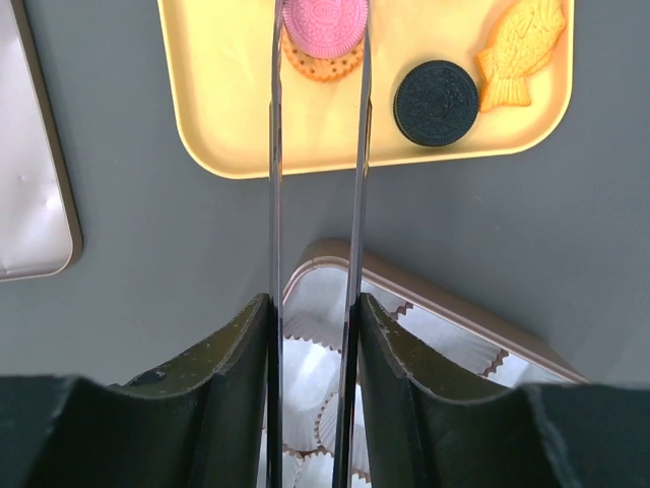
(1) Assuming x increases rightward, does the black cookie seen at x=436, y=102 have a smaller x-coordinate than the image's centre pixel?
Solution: no
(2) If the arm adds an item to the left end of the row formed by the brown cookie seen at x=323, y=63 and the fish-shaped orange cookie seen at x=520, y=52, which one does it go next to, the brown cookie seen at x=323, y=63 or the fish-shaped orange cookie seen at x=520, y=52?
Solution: the brown cookie
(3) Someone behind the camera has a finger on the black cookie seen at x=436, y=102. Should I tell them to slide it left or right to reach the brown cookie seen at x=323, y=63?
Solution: left
